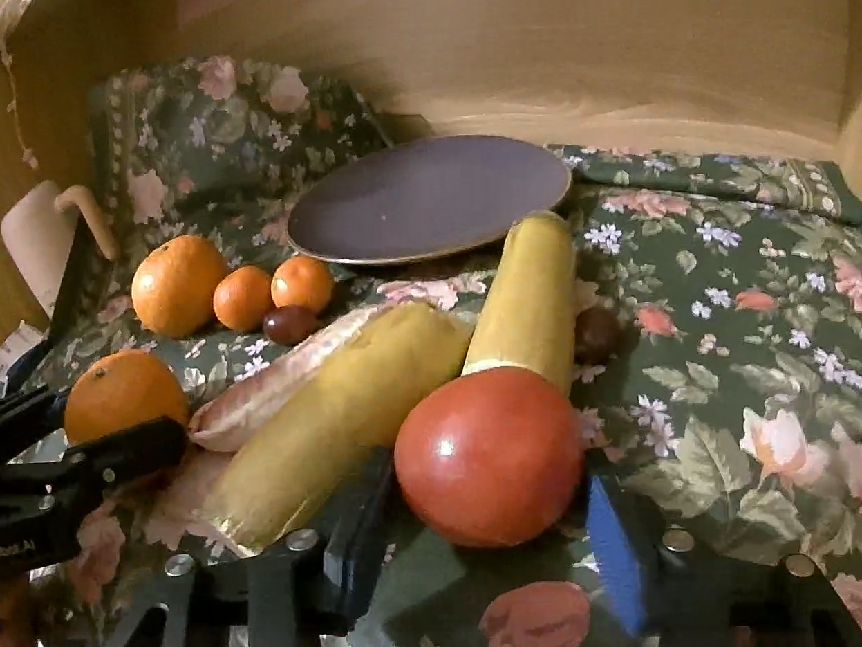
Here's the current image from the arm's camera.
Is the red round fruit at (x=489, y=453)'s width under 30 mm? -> nope
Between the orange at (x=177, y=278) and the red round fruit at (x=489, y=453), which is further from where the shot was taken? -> the orange
